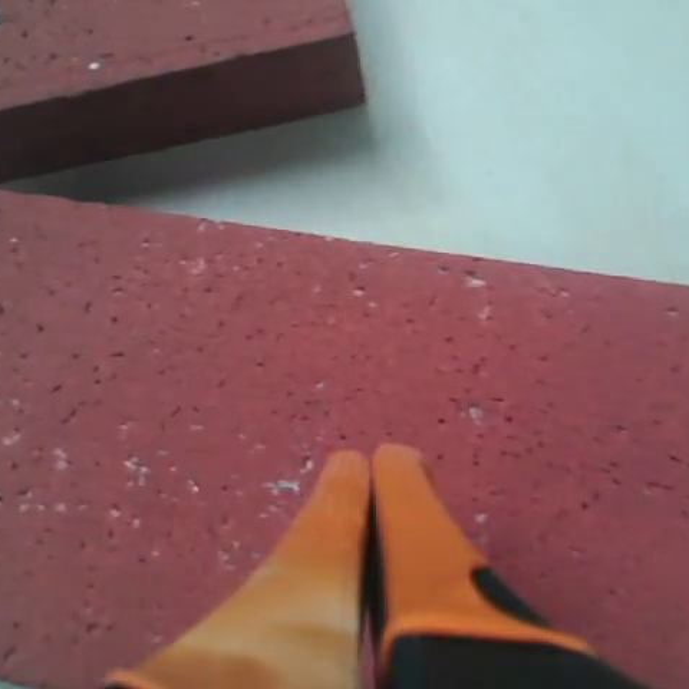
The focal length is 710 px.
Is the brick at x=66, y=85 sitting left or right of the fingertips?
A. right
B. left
B.

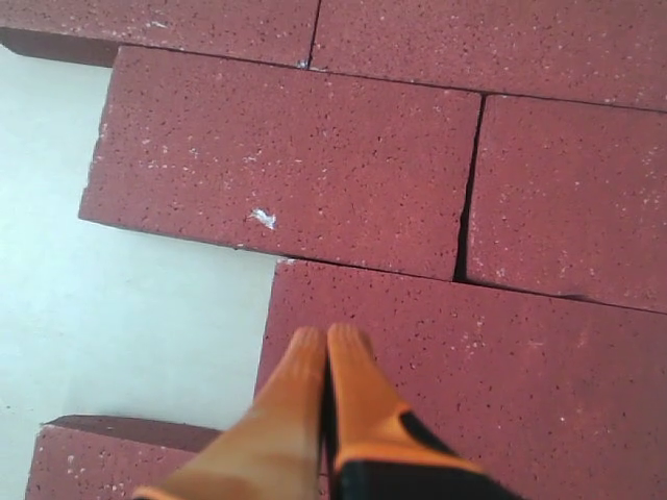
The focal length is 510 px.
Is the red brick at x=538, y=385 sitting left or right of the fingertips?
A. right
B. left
A.

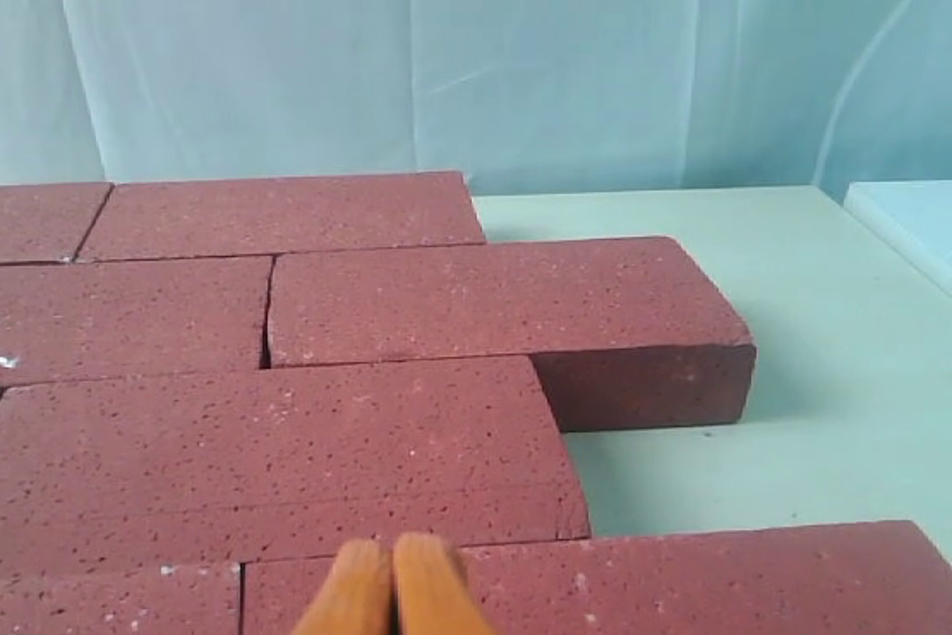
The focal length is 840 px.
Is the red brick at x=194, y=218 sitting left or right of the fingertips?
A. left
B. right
A.

